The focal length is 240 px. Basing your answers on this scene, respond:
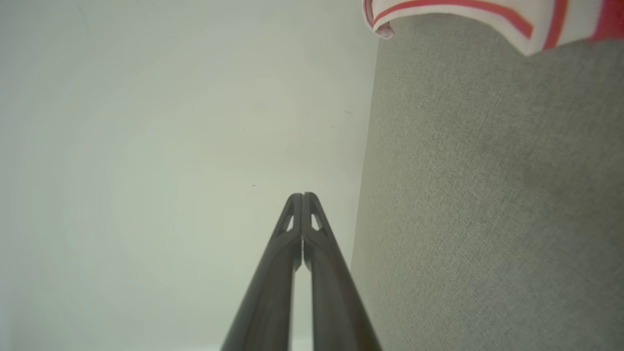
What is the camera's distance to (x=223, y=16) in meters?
0.381
